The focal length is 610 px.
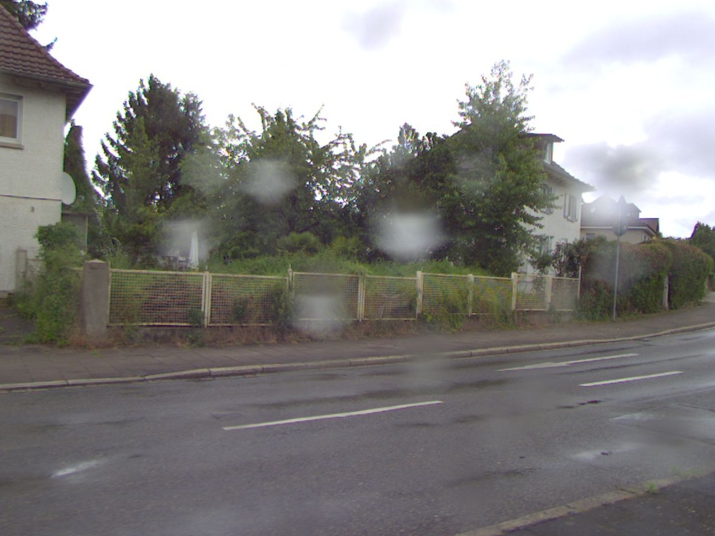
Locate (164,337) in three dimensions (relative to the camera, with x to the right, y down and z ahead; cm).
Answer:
(-377, 130, 1155)

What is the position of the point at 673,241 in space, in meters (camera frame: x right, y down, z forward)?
(13.35, -1.07, 27.10)

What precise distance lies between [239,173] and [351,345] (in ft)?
59.4

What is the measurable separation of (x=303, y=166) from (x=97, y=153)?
77.1 feet

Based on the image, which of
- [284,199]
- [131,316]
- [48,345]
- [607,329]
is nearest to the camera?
[48,345]

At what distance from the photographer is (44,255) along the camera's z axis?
41.2ft

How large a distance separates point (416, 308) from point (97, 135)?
38.7 m

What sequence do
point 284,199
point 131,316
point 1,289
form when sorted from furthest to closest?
1. point 284,199
2. point 1,289
3. point 131,316

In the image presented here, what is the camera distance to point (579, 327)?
1789 centimetres

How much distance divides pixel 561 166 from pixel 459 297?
23586 millimetres

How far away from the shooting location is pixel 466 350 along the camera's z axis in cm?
1302

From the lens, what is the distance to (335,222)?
101 feet

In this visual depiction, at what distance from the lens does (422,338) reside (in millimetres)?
13858

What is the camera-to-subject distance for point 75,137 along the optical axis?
32.5 m

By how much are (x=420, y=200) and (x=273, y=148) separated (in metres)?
11.0

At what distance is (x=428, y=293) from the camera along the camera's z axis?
1603 cm

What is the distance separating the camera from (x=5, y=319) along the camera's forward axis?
12.0 m

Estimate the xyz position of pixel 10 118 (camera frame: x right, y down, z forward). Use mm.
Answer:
(-9276, -3857, 15576)

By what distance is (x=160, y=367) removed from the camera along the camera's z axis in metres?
9.19

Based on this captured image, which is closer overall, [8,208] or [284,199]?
[8,208]

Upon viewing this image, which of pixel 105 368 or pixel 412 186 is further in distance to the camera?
pixel 412 186

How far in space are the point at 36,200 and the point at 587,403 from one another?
14.2 metres

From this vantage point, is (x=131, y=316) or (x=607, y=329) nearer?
(x=131, y=316)
